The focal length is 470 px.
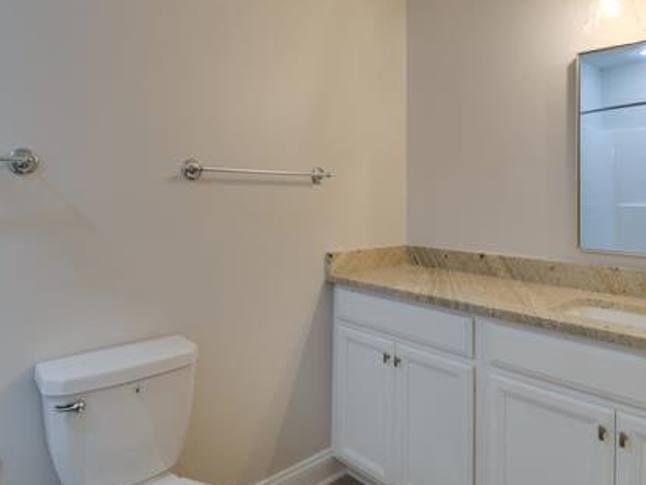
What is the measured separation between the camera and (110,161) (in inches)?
54.8

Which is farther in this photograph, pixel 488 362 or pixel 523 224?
pixel 523 224

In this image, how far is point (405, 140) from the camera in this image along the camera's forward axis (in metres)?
2.34

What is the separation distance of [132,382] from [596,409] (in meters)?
1.26

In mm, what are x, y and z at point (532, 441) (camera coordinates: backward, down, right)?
(-1422, 589, 620)

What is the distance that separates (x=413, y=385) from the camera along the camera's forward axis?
1724mm

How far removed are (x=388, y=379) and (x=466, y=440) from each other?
0.35 meters

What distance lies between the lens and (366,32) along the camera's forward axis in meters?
2.11

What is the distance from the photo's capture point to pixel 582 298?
1666 millimetres

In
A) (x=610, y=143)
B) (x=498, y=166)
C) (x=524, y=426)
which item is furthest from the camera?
(x=498, y=166)

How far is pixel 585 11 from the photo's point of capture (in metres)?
1.72

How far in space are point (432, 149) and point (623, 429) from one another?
1391mm

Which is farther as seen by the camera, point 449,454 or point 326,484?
point 326,484

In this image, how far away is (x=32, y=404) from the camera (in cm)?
129

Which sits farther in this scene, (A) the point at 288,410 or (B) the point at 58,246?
(A) the point at 288,410

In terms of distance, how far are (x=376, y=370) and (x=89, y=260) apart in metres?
1.12

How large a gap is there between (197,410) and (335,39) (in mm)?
1582

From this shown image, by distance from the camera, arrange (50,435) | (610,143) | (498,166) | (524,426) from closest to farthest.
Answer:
(50,435) → (524,426) → (610,143) → (498,166)

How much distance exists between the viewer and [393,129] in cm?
228

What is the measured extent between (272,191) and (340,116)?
496 millimetres

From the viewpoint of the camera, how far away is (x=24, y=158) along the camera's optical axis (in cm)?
122

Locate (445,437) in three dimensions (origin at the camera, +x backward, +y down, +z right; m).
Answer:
(-1.63, 0.66, 0.42)

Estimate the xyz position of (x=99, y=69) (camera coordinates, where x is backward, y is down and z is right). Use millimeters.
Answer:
(-1351, -516, -668)
